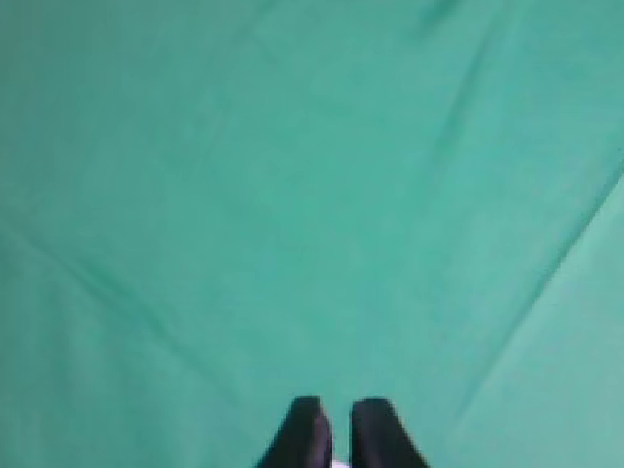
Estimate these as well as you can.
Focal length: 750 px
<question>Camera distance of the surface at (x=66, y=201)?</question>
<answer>41.0 centimeters</answer>
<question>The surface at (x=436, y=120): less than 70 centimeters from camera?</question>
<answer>Yes</answer>
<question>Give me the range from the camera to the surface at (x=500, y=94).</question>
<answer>41.2 centimeters</answer>
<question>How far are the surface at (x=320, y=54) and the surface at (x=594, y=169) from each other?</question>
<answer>16.3 centimeters</answer>
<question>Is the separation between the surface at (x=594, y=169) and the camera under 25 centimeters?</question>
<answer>No</answer>
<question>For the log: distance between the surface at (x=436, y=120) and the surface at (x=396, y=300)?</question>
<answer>10.3 centimeters</answer>
